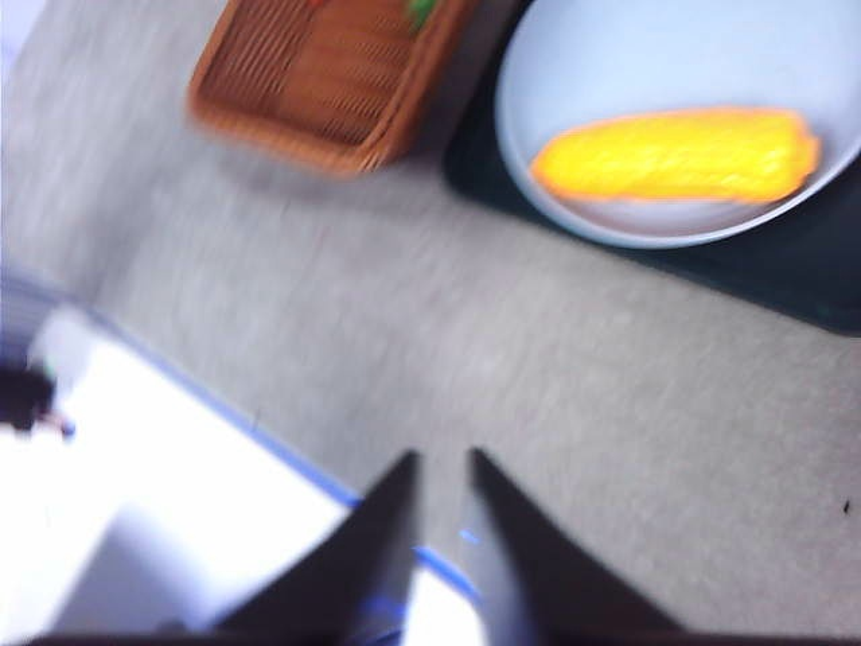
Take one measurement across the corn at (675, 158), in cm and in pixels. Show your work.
Actual size ≈ 4.3 cm
Edges: (675, 112), (675, 198)
Apparent size = 198 − 112 = 86 px
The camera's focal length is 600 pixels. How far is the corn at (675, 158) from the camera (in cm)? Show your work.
Distance = focal length × actual size / apparent size = 600 × 4.3 / 86 = 30.0 cm
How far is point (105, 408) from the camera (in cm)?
49.4
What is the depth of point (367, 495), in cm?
9.9
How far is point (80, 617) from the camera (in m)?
0.452
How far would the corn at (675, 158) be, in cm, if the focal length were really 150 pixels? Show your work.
Distance = focal length × actual size / apparent size = 150 × 4.3 / 86 = 7.5 cm
